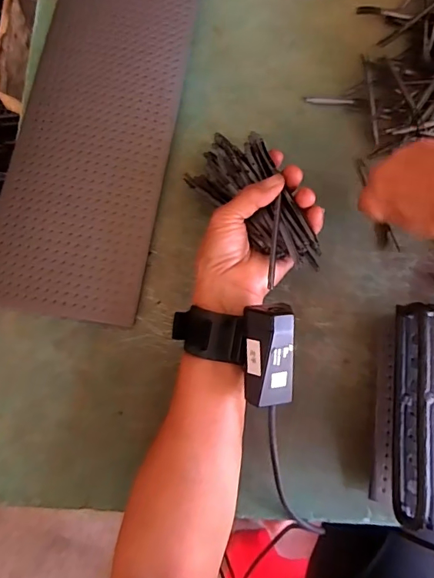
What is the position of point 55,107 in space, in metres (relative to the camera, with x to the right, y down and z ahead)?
(-0.154, -0.173, 0.410)

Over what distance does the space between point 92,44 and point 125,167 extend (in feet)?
0.446

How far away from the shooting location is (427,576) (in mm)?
434

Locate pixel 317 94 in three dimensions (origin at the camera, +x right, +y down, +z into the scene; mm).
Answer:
(100, -196, 440)

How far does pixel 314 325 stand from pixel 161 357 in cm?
13.5

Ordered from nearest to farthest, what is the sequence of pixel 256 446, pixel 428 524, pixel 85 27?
pixel 428 524, pixel 256 446, pixel 85 27

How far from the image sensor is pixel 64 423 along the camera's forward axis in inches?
15.14

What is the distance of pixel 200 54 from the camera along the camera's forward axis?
42.8cm

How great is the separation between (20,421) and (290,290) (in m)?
0.256

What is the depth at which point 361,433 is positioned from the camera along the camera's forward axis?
1.271ft

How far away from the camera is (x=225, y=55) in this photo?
0.434m

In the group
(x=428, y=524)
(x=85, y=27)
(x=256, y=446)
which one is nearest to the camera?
(x=428, y=524)

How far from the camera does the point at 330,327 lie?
15.78 inches

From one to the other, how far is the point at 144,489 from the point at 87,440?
0.076 metres

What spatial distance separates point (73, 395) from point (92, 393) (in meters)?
0.016

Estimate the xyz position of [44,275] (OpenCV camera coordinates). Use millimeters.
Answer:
(-151, -13, 388)

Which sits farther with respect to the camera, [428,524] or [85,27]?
[85,27]

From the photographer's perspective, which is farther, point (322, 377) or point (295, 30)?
point (295, 30)

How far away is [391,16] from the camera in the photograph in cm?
44.2

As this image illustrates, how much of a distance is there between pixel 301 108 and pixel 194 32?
5.17 inches

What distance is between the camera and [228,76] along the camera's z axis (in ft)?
1.418

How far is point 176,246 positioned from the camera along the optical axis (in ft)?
1.344
